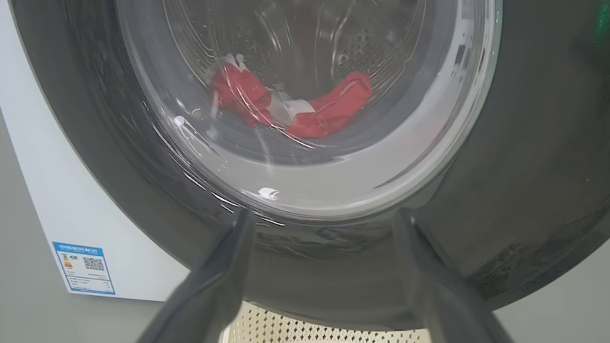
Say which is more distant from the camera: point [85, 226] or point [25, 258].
Point [25, 258].
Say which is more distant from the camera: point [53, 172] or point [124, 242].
Point [124, 242].
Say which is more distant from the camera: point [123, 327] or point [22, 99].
Point [123, 327].
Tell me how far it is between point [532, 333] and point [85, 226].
0.761 meters.
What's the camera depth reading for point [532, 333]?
0.622 meters.
